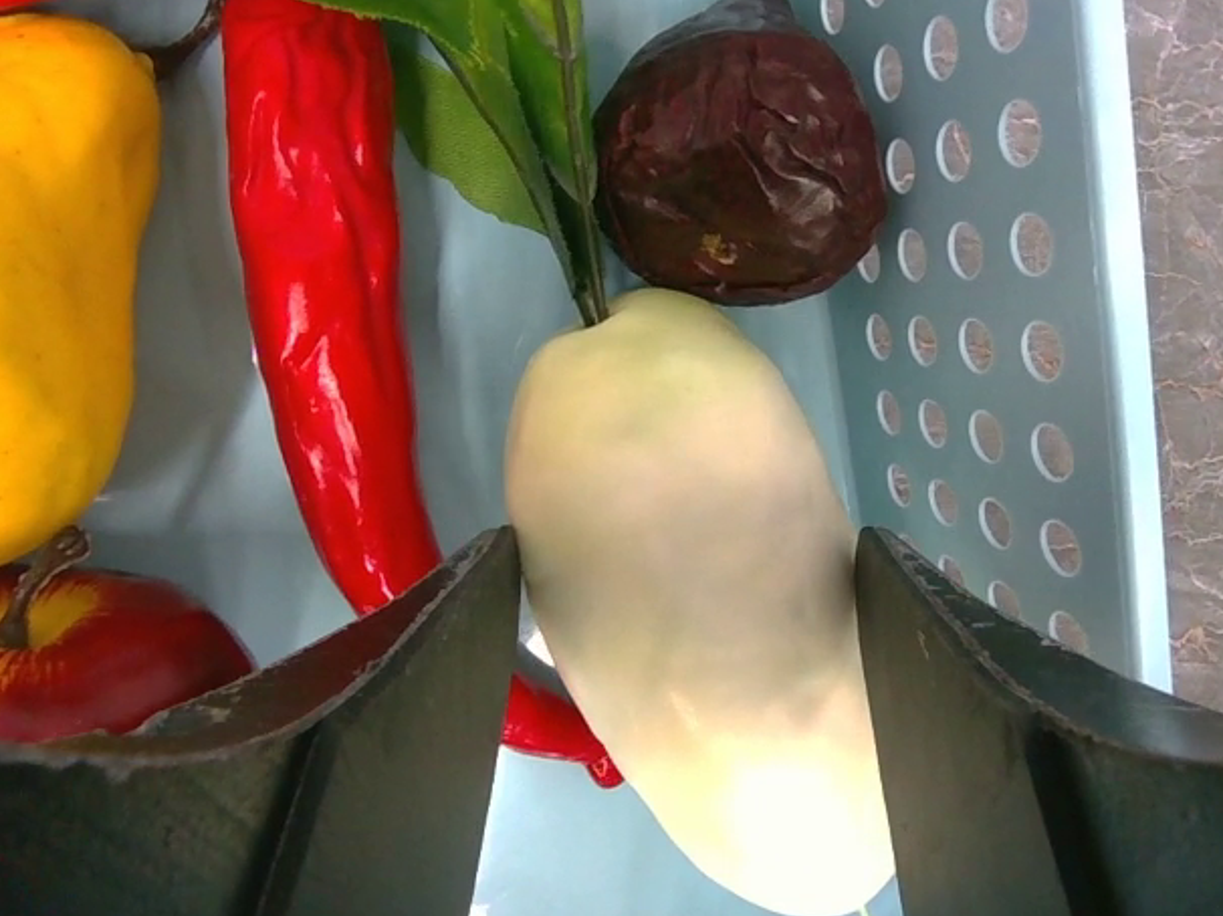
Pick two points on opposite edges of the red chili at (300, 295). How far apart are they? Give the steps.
Physical size ≈ 2.3 cm
Edges: (247, 301), (397, 286)
Size in the image = √((397 - 247)² + (301 - 286)²) = 151 px
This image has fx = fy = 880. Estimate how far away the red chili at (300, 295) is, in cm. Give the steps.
Depth = focal length × physical size / size in the image = 880 × 2.3 / 151 = 13.4 cm
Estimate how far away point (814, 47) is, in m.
0.13
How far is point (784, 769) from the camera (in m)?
0.13
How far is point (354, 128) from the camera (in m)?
0.14
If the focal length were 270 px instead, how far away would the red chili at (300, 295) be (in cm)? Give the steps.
Depth = focal length × physical size / size in the image = 270 × 2.3 / 151 = 4.1 cm
